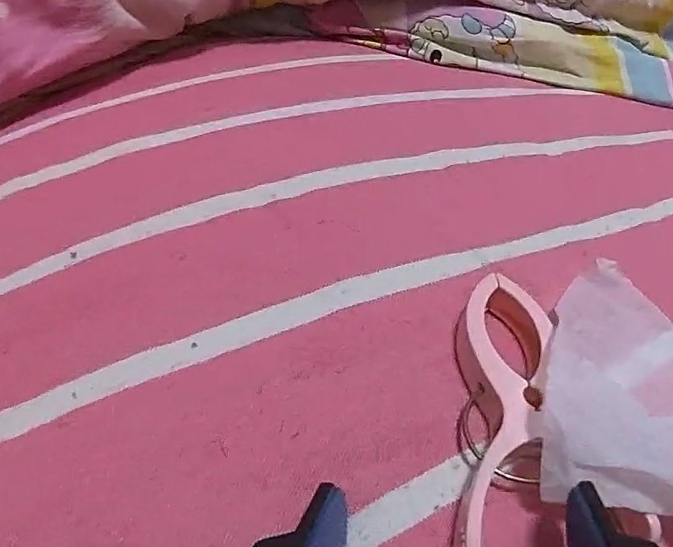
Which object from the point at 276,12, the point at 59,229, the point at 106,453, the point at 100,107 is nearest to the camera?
the point at 106,453

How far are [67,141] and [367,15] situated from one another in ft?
0.736

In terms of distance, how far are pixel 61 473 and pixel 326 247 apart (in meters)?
0.114

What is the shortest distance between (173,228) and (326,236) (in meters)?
0.058

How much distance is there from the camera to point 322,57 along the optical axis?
0.324 metres

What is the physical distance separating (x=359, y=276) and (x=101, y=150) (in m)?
0.149

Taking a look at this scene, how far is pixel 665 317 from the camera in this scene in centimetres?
16.9

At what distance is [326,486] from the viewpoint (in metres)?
0.108

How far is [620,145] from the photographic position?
0.943ft

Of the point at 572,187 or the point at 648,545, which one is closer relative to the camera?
the point at 648,545

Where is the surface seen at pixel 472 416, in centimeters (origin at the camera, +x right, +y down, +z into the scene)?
(3.8, 4.0, 13.5)

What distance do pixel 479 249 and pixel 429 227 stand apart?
21 millimetres

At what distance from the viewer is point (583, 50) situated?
0.346 meters

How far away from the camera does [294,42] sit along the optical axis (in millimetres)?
342

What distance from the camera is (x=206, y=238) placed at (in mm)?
181

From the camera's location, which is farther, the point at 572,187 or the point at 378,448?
the point at 572,187

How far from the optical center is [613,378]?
0.136 metres

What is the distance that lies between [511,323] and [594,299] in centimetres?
3.5

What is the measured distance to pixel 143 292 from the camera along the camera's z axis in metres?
0.161

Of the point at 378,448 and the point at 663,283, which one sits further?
the point at 663,283

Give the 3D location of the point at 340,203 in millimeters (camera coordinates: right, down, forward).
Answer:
(1, -28, 202)

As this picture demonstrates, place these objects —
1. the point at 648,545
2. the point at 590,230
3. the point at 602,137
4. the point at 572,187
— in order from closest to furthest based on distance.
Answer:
the point at 648,545, the point at 590,230, the point at 572,187, the point at 602,137

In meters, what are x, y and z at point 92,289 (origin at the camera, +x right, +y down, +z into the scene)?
(-0.084, 0.002, 0.161)
